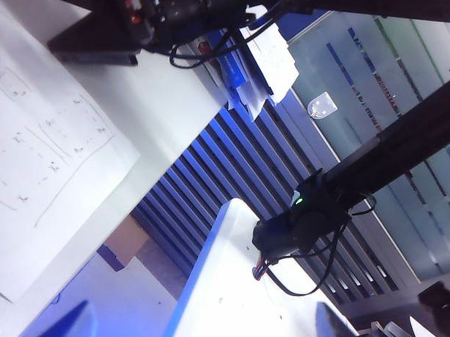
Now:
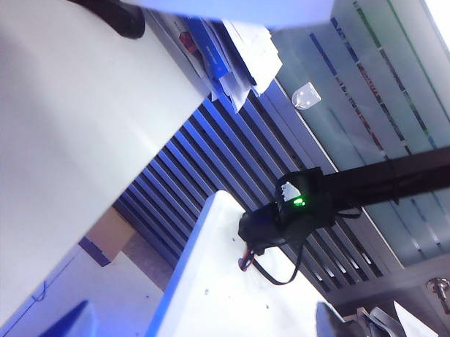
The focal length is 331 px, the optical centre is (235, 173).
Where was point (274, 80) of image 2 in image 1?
[290, 90]
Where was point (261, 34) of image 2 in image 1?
[278, 44]
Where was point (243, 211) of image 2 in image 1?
[257, 219]
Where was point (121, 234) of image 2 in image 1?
[136, 240]
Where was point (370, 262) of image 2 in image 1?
[385, 275]
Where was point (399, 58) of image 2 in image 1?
[418, 69]
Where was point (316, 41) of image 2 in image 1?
[333, 51]
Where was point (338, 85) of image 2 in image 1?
[355, 95]
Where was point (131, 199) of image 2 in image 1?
[147, 207]
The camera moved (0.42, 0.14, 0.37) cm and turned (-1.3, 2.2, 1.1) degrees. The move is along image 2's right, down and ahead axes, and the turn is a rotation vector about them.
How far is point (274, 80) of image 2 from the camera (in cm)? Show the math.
In image 1: (290, 90)
Lens distortion: small
With the camera's turn undone = (290, 90) rotated by (1.3, -2.2, -1.1) degrees = (276, 82)
Shift in x = 276 - 274 = 2 px, too small to triangulate
Estimated depth ≈ 85.9 cm
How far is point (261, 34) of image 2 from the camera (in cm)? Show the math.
In image 1: (278, 44)
Lens distortion: small
With the camera's turn undone = (278, 44) rotated by (1.3, -2.2, -1.1) degrees = (263, 35)
Shift in x = 263 - 261 = 2 px, too small to triangulate
Estimated depth ≈ 68.7 cm
